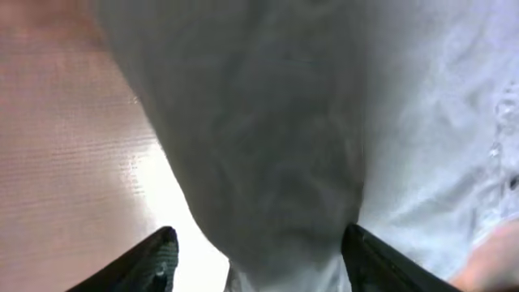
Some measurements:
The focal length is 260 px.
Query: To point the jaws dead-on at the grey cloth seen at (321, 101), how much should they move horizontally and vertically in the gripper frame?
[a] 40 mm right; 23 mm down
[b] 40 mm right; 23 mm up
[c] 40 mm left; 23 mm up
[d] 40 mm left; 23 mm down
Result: b
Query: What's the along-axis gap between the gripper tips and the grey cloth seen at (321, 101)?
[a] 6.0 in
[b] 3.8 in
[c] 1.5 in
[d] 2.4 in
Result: b
